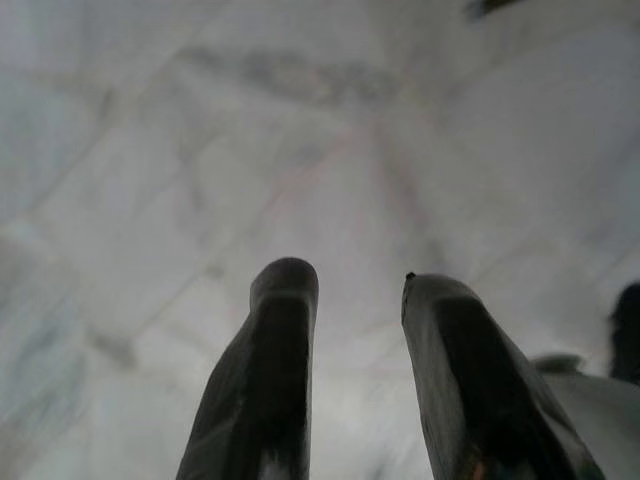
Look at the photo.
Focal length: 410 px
How far does point x=365, y=99 lie from the point of view of this shot? Answer in a sentence.
=> Along the camera's viewing axis, point x=365, y=99 is 66.3 centimeters out.
Distance of point x=365, y=99 relative to point x=139, y=288? Answer in a sentence.
=> The real-world distance between point x=139, y=288 and point x=365, y=99 is approximately 54.0 centimeters.
Who is nearer to the camera, point x=380, y=424 or point x=139, y=288? Answer in a sentence.
=> Looking at point x=380, y=424 and point x=139, y=288, what sits nearer the lens is point x=380, y=424.
Can you tell how far point x=68, y=362 is from the camera? Answer in a sentence.
=> Measured from the camera, point x=68, y=362 is 81.5 centimeters away.
How far back from the lens is point x=237, y=341? Answer in a sentence.
=> Point x=237, y=341 sits 7.2 centimeters from the camera.
